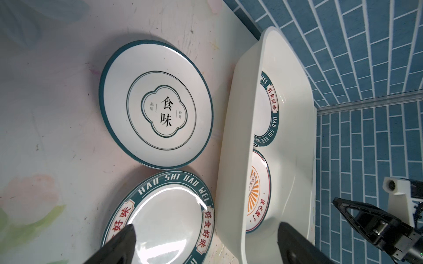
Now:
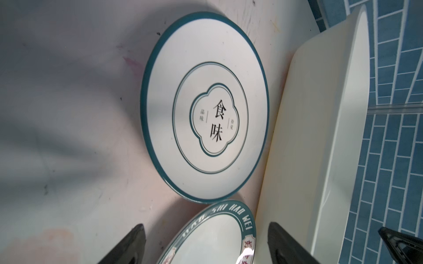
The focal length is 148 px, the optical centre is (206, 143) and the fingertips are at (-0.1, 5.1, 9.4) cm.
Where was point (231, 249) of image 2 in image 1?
[192, 216]
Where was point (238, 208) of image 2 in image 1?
[192, 180]
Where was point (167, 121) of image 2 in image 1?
[122, 109]
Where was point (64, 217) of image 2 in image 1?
[48, 167]
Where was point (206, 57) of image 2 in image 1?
[151, 68]
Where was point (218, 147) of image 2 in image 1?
[169, 131]
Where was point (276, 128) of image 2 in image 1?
[226, 121]
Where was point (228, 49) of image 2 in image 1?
[169, 62]
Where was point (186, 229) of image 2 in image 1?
[141, 186]
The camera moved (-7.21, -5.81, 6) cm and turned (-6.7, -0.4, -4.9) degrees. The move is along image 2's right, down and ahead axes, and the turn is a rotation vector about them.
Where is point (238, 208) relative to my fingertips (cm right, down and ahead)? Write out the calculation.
Same point in image 1: (192, 180)
Lens distortion: small
Without the rotation = (192, 180) rotated by (6.7, 0.4, 4.9) degrees = (191, 161)
Disparity in x = 191 - 238 = -47 px
Pixels from centre = 191 - 206 = -15 px
Depth = (focal length × move right - pixels from centre × move ahead) / disparity = (148 × (-7.21) - (-15) × 6) / (-47) = (-1067.08 - (-90)) / (-47) = -977.08 / (-47) = 20.8 cm
Right of the camera ≈ 4.6 cm
Down from the camera ≈ 8.5 cm
From the fingertips = (right, down, depth) - fingertips = (4.6, 8.5, 20.8) - (-0.1, 5.1, 9.4) = (4.7, 3.4, 11.4) cm
Would closing now pinch that exact spot? no
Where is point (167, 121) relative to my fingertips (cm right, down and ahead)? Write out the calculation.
Same point in image 1: (122, 109)
Lens distortion: small
Without the rotation = (122, 109) rotated by (6.7, 0.4, 4.9) degrees = (124, 83)
Disparity in x = 124 - 167 = -43 px
Pixels from centre = 124 - 206 = -82 px
Depth = (focal length × move right - pixels from centre × move ahead) / disparity = (148 × (-7.21) - (-82) × 6) / (-43) = (-1067.08 - (-492)) / (-43) = -575.08 / (-43) = 13.4 cm
Right of the camera = (x - centre x) × depth / focal length = (167 - 206) × 13.4 / 148 = -3.5 cm
Down from the camera = (y - centre y) × depth / focal length = (121 - 143) × 13.4 / 148 = -2.0 cm
From the fingertips = (right, down, depth) - fingertips = (-3.5, -2.0, 13.4) - (-0.1, 5.1, 9.4) = (-3.4, -7.1, 4.0) cm
Would closing now pinch that exact spot? no
